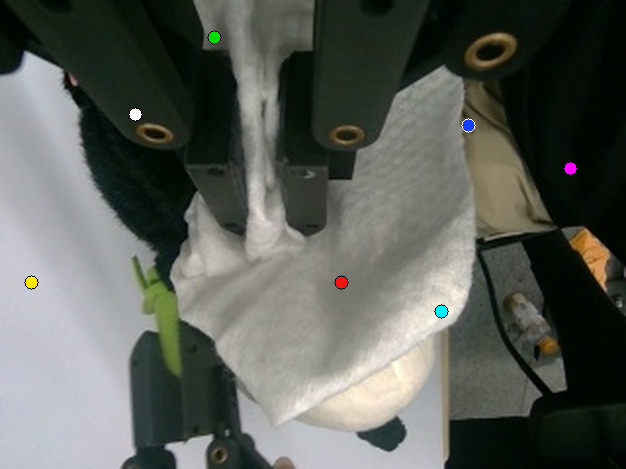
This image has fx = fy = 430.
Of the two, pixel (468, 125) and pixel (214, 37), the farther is pixel (468, 125).
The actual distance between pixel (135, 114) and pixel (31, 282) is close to 0.28 metres.
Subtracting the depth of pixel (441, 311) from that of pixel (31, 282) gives 0.19 metres.
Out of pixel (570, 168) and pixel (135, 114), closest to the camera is pixel (135, 114).
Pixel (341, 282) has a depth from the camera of 0.10 metres.
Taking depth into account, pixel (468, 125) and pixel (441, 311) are 0.33 metres apart.
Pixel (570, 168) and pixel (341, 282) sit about 0.32 metres from each other.
